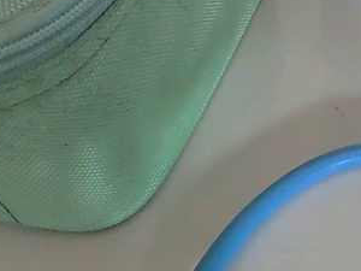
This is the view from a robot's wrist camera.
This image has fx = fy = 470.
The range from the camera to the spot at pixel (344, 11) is 24.5 cm.
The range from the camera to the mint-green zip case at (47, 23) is 12.9 cm.
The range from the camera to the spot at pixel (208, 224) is 18.0 cm.
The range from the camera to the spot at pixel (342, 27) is 23.7 cm.
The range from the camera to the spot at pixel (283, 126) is 20.3 cm.
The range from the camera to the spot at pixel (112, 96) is 15.8 cm.
